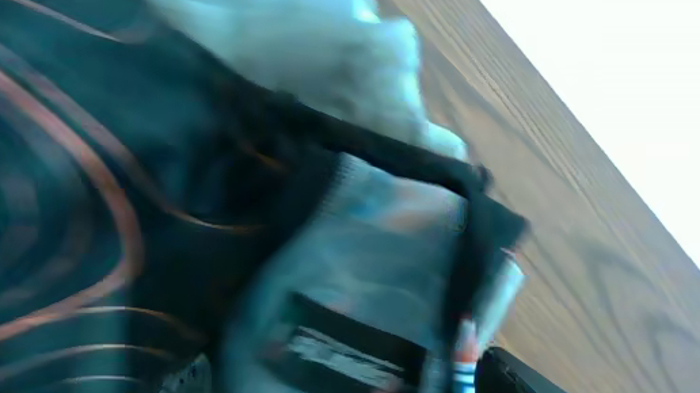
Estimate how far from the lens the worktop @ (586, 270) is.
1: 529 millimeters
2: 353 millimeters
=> 2
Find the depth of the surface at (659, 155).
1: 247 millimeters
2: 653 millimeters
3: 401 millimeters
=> 3
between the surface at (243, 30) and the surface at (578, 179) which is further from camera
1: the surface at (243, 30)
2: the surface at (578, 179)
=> 2
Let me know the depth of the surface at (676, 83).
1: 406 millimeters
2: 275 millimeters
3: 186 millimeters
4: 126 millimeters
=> 1
